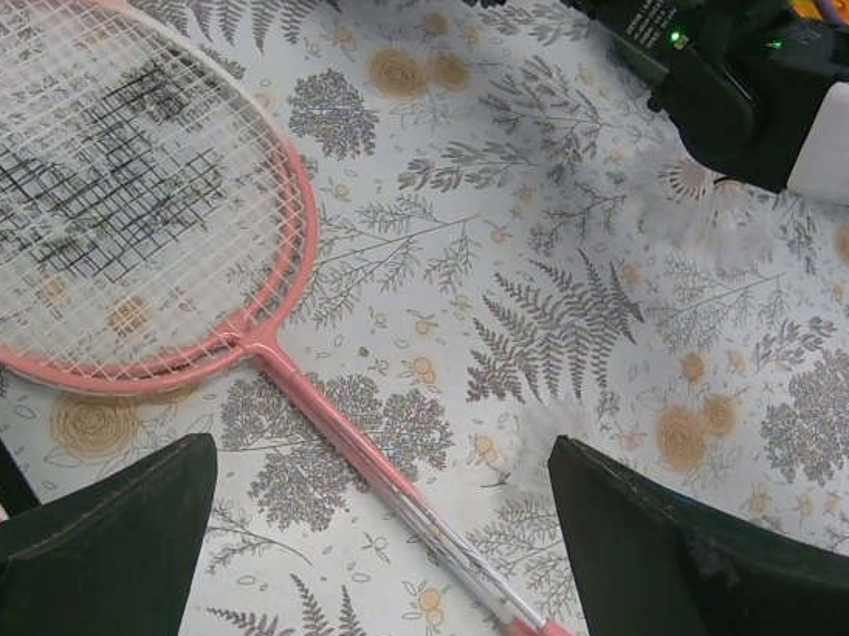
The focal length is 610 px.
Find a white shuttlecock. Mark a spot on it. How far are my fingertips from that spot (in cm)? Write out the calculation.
Where the fingertips would meet: pixel (383, 450), depth ≈ 14.9 cm
White shuttlecock: pixel (544, 421), depth ≈ 38.1 cm
Forward = object depth - fingertip depth = 38.1 - 14.9 = 23.2 cm
Right of the fingertips ≈ 9.9 cm
Down from the fingertips ≈ 1.0 cm
Distance = sqrt(forward^2 + right^2 + down^2) = sqrt(23.2^2 + 9.9^2 + 1.0^2) = 25.2 cm
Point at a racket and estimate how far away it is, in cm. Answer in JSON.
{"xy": [113, 220], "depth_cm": 31.9}
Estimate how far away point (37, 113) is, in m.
0.318
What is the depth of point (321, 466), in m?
0.329
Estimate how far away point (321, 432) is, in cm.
33.3
